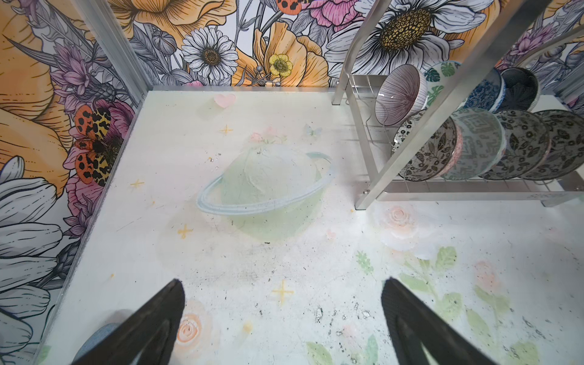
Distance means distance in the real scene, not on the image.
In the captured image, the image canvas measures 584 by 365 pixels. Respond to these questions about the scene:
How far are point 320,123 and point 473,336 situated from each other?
1.396ft

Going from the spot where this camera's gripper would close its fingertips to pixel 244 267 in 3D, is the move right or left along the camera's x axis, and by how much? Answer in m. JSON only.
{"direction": "left", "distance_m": 0.063}

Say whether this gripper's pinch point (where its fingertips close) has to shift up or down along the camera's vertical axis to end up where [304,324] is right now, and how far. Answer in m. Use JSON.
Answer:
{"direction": "down", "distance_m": 0.147}

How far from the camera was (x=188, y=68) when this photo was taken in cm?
51.6

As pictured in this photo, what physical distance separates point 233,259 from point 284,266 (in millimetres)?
83

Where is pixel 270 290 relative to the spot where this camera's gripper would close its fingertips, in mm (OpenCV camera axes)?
(-20, 112, 215)

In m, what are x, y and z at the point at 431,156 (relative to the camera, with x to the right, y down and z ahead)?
(0.243, -0.030, 0.339)

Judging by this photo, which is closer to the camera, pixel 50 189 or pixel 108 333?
pixel 108 333

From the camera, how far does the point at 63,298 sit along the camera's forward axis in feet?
0.966

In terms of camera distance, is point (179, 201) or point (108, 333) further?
point (179, 201)

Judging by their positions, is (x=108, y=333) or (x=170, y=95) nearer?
(x=108, y=333)

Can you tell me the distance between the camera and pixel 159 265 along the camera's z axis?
319 mm

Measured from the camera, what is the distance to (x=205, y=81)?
0.549 metres

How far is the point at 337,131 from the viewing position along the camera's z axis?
1.550 feet

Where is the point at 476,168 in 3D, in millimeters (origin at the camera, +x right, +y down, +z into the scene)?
(310, -10, 329)

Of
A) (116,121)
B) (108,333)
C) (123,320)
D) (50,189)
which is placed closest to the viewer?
(108,333)

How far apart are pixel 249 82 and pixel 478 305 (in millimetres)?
624

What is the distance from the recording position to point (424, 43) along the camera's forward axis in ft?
1.610

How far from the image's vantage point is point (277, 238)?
1.143ft

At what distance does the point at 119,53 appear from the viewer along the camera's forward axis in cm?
45.5

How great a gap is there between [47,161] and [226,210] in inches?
11.07

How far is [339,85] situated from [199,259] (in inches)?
17.06

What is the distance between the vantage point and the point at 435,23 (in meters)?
0.455

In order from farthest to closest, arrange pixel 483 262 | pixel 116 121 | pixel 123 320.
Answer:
1. pixel 116 121
2. pixel 483 262
3. pixel 123 320

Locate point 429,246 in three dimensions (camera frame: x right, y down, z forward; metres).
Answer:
(0.251, 0.114, 0.353)

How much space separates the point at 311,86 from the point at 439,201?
1.313 ft

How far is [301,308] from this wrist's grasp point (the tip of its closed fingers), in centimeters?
24.6
